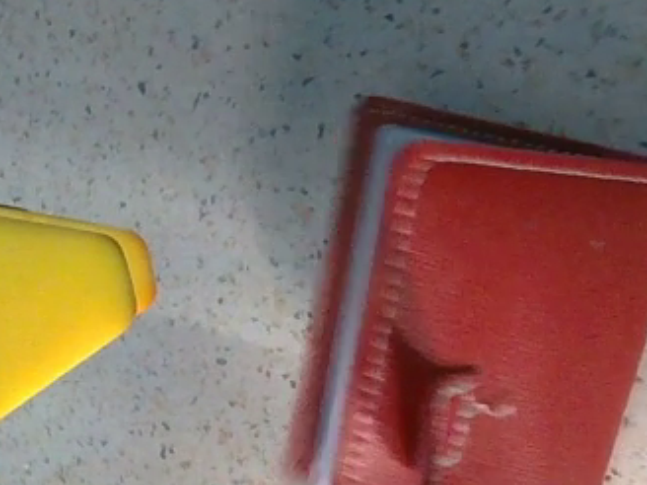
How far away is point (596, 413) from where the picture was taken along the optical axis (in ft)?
0.512

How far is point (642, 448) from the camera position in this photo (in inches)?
6.85

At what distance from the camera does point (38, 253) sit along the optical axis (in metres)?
0.114

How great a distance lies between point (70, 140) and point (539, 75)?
0.173 metres

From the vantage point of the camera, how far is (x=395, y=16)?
20.5 centimetres

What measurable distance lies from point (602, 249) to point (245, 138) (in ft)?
0.403

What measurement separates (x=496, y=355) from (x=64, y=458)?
22.5 cm

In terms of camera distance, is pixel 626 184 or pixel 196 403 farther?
pixel 196 403

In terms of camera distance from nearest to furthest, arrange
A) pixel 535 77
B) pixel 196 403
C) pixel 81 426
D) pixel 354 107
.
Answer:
pixel 535 77
pixel 354 107
pixel 196 403
pixel 81 426

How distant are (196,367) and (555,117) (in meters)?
0.142

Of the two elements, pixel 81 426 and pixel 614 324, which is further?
pixel 81 426

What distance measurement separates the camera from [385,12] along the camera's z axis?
206 millimetres

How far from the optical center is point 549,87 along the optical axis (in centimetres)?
18.2

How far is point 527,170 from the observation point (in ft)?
0.440

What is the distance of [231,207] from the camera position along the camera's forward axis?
243mm

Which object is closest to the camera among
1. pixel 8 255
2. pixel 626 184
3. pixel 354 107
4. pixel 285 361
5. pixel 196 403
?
pixel 8 255

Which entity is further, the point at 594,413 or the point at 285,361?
the point at 285,361

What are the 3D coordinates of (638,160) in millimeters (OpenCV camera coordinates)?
(66, -17, 160)

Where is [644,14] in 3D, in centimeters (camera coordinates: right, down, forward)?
(7.0, -4.9, 16.9)

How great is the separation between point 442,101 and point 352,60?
3.0 cm

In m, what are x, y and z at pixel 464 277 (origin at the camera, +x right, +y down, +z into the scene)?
(0.024, 0.006, 0.132)

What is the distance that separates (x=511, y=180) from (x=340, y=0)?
10.1 cm

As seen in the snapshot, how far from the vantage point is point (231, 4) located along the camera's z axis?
0.775 feet
